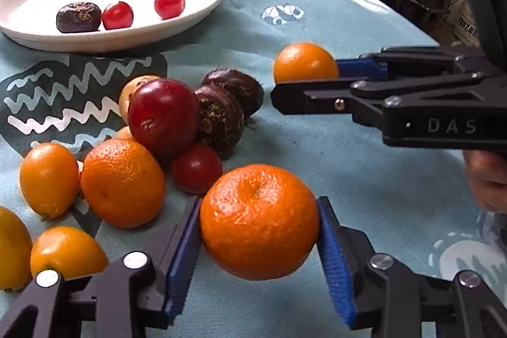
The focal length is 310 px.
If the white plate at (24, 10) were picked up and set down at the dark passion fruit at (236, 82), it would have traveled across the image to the right.
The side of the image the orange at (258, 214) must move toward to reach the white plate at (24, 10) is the left.
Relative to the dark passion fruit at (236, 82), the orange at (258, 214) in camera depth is closer.
